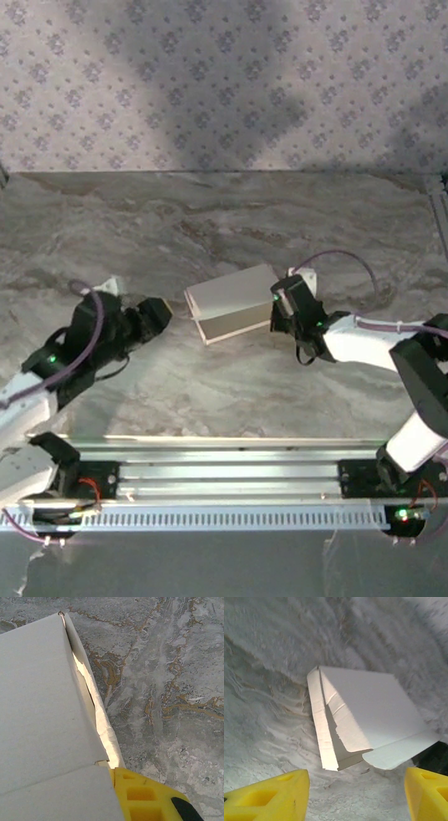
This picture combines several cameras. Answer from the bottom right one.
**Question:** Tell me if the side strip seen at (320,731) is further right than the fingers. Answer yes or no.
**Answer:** No.

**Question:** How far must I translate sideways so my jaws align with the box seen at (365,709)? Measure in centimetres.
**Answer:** 1.2 cm right.

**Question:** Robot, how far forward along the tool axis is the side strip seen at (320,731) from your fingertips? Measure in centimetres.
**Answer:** 13.7 cm.

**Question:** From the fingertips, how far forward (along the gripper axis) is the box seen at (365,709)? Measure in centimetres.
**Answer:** 14.3 cm.

